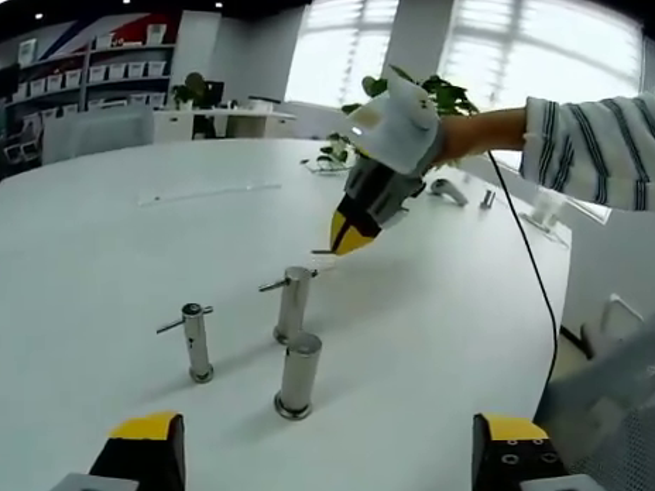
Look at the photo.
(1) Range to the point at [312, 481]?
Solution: 0.137 m
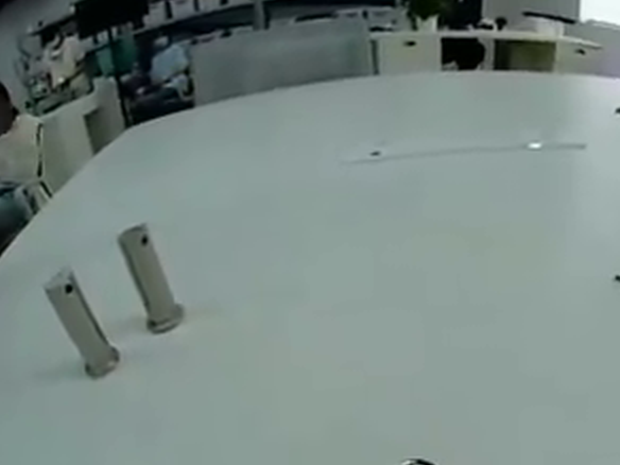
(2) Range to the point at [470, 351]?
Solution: 0.210 m
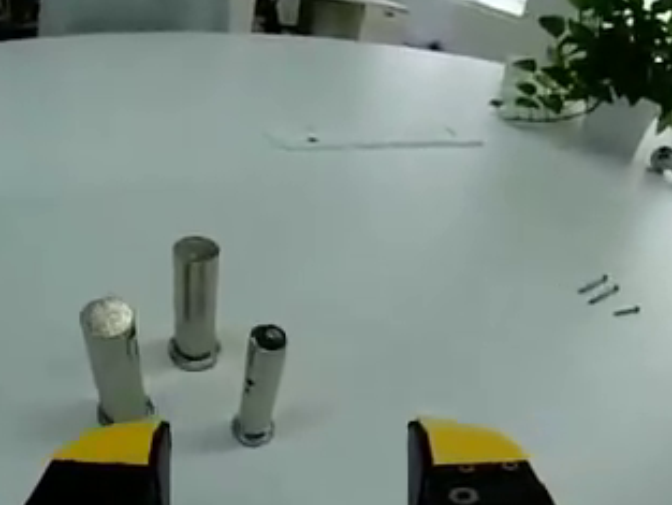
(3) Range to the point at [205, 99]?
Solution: 0.506 m
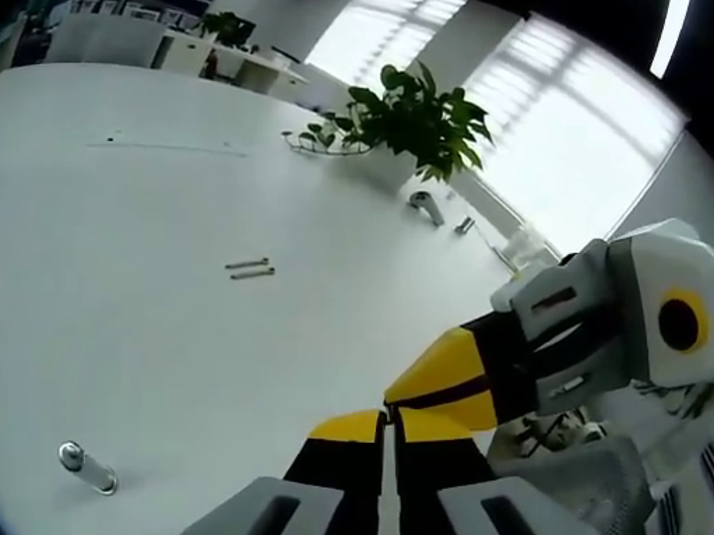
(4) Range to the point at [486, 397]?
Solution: 0.111 m
